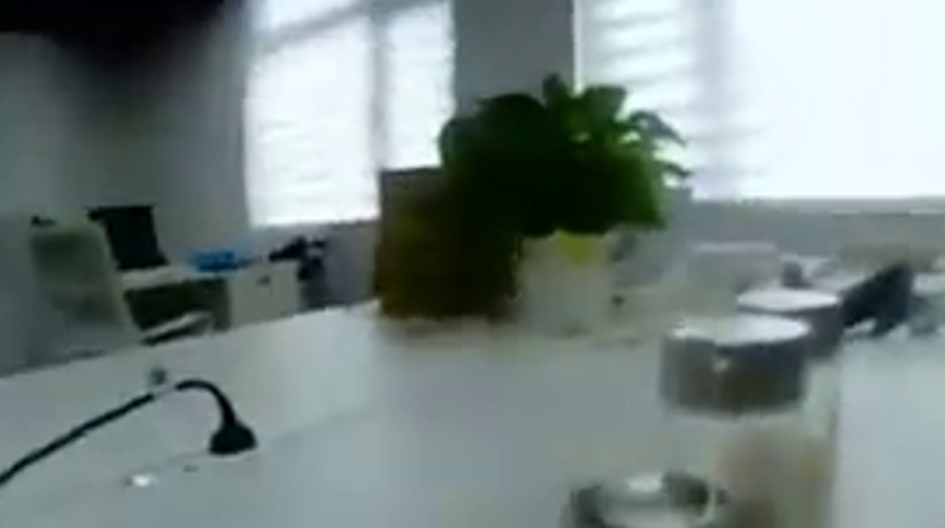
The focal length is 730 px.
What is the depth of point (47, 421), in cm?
60.8
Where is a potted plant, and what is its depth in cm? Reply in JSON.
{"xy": [561, 166], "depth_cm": 105.4}
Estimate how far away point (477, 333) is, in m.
1.037
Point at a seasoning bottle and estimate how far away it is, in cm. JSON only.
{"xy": [733, 372], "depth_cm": 23.7}
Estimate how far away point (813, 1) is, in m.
2.333
